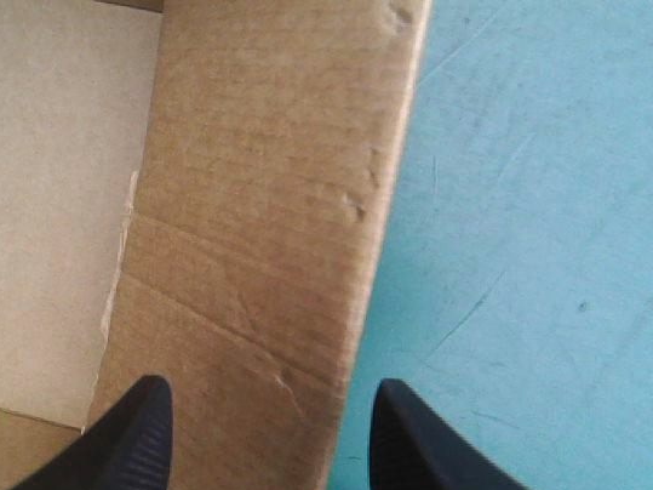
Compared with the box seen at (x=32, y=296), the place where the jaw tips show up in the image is lower.
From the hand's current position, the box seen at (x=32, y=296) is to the left.
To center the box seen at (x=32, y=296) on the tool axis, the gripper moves 9.9 centimeters left and 2.9 centimeters down.
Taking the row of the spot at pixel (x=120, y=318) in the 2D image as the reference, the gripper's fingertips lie below it.
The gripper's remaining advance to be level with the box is 12.7 centimeters.
